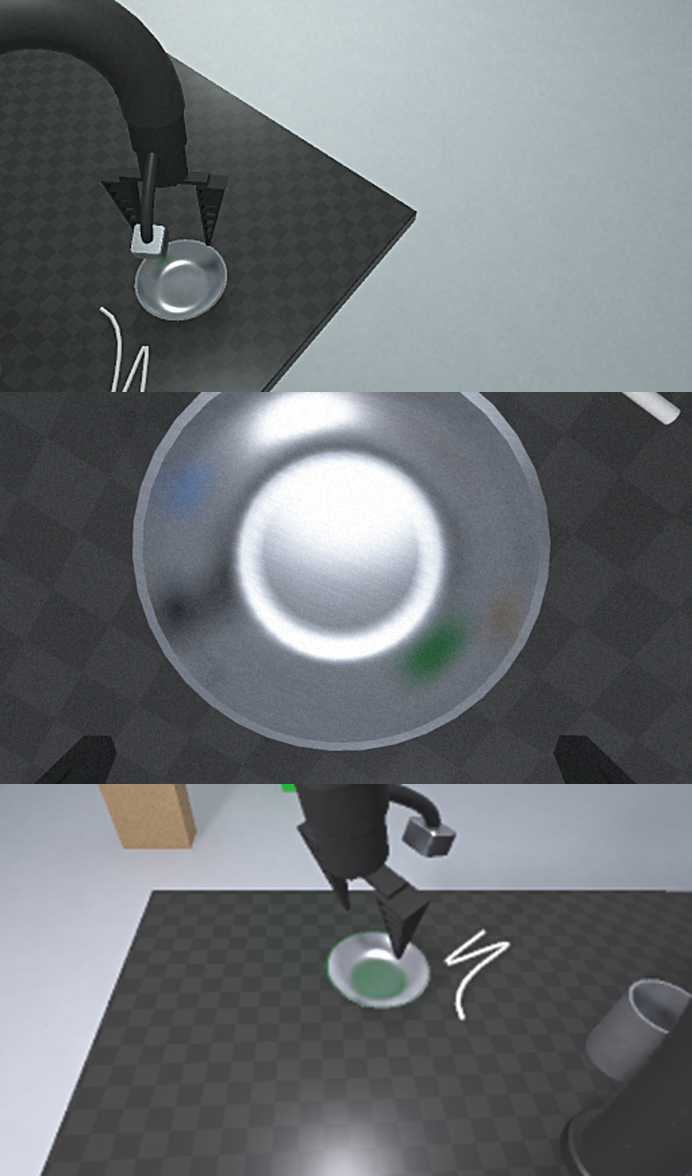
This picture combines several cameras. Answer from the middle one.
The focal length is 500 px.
How far away from the viewer does point (4, 650) sit? 184 millimetres
Find the distance between the bowl @ (341, 552) and point (4, 486). 117 millimetres
Point (453, 432) is how far from point (249, 596)? 84 millimetres
